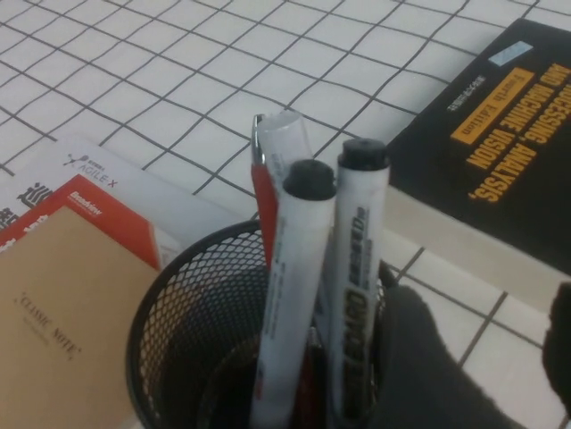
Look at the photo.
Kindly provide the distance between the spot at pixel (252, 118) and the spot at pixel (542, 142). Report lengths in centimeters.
19.0 centimeters
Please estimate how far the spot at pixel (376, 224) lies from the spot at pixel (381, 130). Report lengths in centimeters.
21.6 centimeters
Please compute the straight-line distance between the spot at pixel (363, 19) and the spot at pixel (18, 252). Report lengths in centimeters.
31.7 centimeters
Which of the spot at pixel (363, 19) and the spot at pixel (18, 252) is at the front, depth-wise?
the spot at pixel (18, 252)
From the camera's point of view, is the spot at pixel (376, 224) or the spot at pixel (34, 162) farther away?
the spot at pixel (34, 162)
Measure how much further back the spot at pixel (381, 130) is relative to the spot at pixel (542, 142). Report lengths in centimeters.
7.0 centimeters
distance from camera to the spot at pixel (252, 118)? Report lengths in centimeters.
38.8 centimeters
